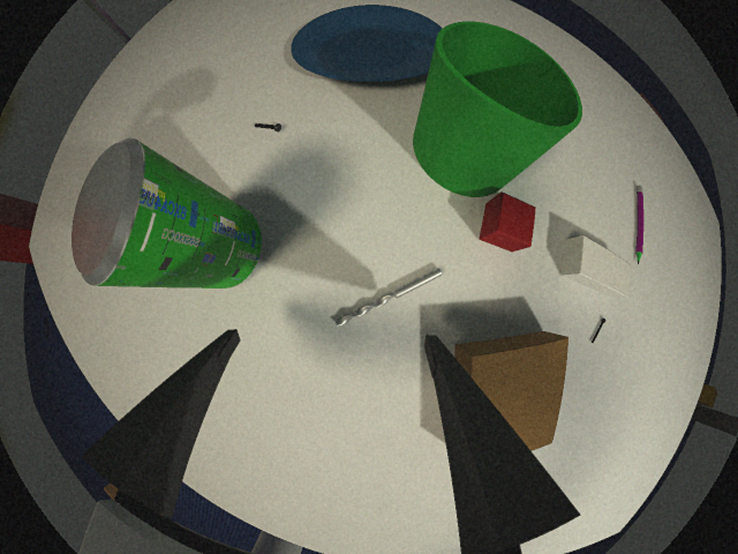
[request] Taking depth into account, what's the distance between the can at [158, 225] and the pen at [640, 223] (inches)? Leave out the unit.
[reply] 16.2
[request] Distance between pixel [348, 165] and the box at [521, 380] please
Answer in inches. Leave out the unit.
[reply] 7.8
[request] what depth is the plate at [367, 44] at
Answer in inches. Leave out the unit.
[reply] 7.1
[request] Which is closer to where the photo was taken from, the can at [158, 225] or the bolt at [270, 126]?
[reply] can
